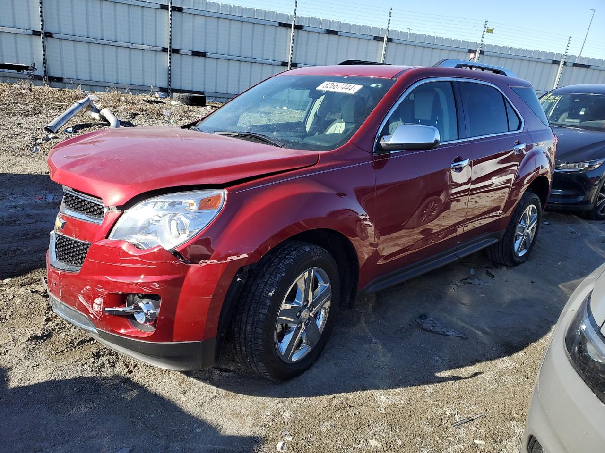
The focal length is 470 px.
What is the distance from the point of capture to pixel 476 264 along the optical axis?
4.92m

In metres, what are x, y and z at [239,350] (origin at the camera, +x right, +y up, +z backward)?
(-0.34, -0.66, -2.50)

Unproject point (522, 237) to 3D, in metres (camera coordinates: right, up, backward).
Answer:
(2.27, -0.11, -4.85)

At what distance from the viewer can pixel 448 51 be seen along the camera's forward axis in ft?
56.9

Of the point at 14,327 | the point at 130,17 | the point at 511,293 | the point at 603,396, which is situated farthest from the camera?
the point at 130,17

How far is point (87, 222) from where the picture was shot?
2.40 m

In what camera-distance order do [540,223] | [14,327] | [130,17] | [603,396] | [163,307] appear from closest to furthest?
[603,396]
[163,307]
[14,327]
[540,223]
[130,17]

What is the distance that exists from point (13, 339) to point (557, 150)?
6.85 metres

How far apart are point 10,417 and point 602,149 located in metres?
7.38

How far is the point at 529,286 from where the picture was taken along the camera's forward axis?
4.49 metres

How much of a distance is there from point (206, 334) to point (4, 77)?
13064mm

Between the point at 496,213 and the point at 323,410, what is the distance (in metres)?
2.61

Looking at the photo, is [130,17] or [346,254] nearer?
[346,254]

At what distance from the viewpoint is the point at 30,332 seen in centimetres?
296

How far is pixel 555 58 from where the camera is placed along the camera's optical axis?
1864cm

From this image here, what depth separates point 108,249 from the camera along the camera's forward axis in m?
2.24

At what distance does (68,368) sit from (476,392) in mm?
2404

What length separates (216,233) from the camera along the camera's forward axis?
2.21 metres

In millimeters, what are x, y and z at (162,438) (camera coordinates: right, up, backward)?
(-679, -1034, -2283)

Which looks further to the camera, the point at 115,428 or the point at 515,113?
the point at 515,113

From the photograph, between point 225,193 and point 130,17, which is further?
point 130,17

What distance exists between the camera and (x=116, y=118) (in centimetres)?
843

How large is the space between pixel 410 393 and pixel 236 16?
14149 mm
